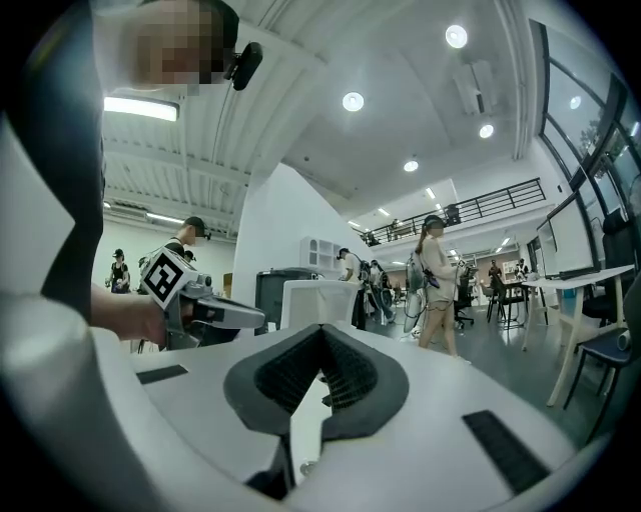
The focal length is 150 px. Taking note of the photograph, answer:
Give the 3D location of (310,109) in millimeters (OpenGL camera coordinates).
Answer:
(-96, 1290, -1087)

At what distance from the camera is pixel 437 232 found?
1.308 metres

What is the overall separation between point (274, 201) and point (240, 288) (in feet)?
6.279

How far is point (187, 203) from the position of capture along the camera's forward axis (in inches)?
112.07

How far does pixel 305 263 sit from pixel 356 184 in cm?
511.0

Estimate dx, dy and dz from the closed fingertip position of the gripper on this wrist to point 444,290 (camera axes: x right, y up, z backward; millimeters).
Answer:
(1125, -313, -1032)

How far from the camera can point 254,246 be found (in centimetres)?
171.4

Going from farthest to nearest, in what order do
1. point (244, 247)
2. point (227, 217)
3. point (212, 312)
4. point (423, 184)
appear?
point (423, 184) → point (227, 217) → point (244, 247) → point (212, 312)

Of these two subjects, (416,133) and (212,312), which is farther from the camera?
(416,133)

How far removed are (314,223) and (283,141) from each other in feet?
7.169

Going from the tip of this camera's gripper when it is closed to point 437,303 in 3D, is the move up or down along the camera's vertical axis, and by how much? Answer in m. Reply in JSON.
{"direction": "down", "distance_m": 0.440}

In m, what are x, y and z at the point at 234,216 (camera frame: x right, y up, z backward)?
(-1.996, 0.785, -3.180)

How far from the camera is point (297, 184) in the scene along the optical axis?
11.175ft

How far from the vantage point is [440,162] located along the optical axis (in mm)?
4472

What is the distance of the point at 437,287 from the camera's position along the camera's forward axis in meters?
1.176

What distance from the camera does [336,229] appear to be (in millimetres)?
4022

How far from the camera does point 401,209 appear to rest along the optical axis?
6.532m

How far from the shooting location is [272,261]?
8.599 ft

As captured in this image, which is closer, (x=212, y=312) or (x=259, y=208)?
(x=212, y=312)

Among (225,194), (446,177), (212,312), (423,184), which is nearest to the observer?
(212,312)

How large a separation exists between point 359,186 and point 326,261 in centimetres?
484.4

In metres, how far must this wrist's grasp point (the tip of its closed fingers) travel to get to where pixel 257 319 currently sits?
0.135

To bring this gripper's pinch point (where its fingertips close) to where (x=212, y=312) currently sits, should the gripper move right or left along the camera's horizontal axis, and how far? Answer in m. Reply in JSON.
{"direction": "left", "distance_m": 0.144}

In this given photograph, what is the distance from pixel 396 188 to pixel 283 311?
7.056 meters

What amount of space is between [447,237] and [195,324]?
613.6 centimetres

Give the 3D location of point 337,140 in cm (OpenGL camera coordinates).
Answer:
(51.5, 364.7, -436.6)
